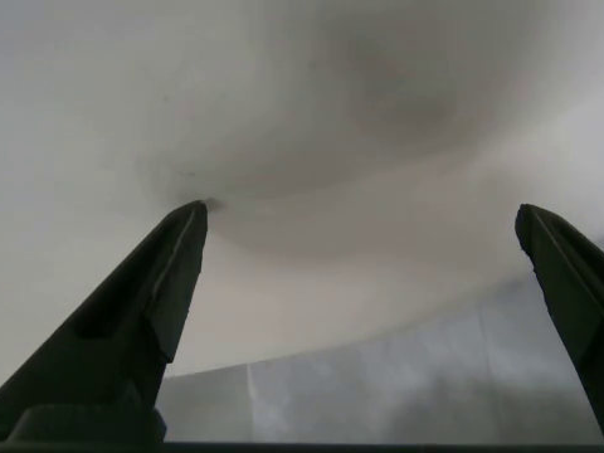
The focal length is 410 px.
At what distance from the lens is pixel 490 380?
64.5 cm

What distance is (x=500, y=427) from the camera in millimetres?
627

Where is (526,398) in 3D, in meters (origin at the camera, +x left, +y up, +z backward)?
(-0.351, -0.269, -0.609)

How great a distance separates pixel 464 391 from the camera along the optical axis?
67.1 cm

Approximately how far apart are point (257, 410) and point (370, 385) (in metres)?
0.296

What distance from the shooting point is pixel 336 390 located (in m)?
0.837

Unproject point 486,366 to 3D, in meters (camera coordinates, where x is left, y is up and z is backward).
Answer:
(-0.305, -0.232, -0.651)

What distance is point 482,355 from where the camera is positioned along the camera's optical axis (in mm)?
657

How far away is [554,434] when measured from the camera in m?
0.572

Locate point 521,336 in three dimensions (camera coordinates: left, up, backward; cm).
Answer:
(-34.8, -17.5, -62.0)

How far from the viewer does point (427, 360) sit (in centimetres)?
71.7

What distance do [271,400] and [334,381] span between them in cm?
17.2

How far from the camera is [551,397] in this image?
23.08 inches

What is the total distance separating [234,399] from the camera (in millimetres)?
901

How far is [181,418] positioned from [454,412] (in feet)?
1.680
